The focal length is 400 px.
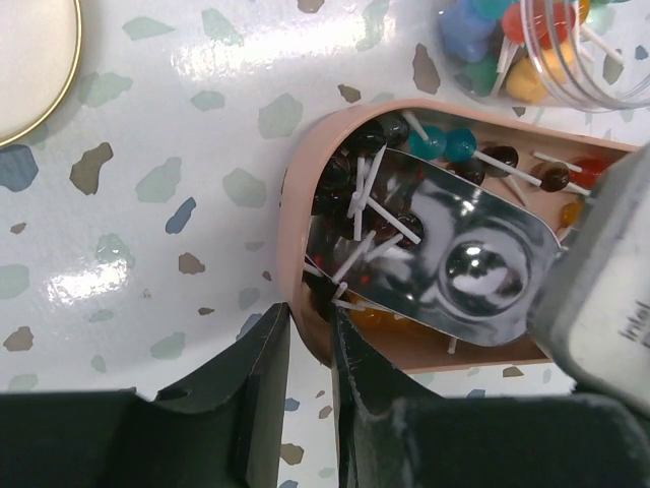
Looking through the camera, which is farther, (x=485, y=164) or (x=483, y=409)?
(x=485, y=164)

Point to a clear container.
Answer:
[579, 51]

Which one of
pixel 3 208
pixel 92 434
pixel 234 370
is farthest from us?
pixel 3 208

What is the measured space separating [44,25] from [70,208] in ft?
0.19

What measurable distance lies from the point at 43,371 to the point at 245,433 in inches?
5.37

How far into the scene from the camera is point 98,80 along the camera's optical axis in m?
0.13

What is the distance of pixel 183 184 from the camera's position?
5.85 inches

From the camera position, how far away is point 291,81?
0.494 feet

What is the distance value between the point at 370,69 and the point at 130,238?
0.11 metres

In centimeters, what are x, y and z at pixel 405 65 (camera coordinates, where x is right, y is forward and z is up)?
(3.1, 16.3, 7.5)

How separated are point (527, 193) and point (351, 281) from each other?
0.355 ft

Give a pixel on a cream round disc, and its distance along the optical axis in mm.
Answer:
(30, 61), 122 mm

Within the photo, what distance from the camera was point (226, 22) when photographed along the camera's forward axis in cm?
13.7

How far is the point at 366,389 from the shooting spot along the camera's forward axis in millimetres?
72

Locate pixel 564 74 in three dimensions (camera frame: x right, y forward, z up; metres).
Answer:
(0.088, 0.149, 0.065)

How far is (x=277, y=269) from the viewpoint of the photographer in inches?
6.32

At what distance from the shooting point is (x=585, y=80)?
0.15 metres

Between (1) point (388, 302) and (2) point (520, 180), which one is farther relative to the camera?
(2) point (520, 180)

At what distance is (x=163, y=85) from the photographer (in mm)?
137
